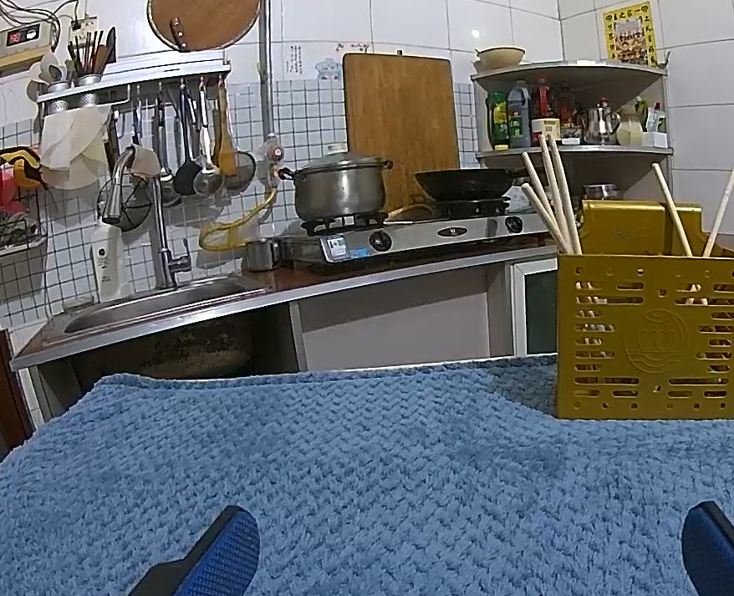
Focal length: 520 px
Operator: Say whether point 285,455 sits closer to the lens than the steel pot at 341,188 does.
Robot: yes
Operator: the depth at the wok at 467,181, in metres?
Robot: 1.491 metres
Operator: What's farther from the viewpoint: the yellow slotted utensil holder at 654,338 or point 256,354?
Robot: point 256,354
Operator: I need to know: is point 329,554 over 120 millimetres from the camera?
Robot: yes
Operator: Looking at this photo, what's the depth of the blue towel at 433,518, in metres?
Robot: 0.274 metres
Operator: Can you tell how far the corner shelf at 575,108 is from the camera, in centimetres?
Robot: 183.1 centimetres
